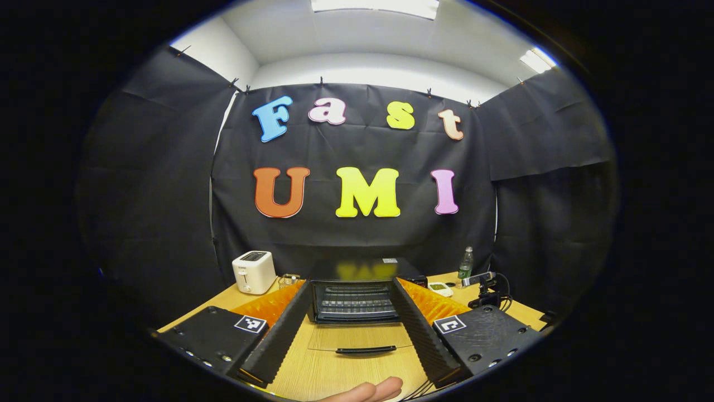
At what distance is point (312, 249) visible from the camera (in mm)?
808

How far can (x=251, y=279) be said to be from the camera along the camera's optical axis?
0.497 metres

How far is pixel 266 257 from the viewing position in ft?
2.014

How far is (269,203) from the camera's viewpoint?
81.5 cm

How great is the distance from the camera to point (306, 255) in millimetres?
804

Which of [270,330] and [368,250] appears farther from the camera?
[368,250]

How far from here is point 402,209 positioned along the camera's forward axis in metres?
0.855

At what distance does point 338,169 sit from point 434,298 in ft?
2.690

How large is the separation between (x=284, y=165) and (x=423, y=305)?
904 mm

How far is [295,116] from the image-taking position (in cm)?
87.2

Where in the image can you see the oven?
(357, 298)

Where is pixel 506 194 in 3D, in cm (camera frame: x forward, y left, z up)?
(76.0, -89.6, 7.3)

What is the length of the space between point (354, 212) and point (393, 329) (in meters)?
0.597

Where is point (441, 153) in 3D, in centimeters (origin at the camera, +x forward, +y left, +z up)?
(90.0, -50.1, 33.8)

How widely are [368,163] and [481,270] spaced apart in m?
1.010

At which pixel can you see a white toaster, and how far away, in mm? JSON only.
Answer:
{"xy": [254, 272], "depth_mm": 503}

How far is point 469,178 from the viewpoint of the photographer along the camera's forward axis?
883 mm

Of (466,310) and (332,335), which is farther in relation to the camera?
(332,335)
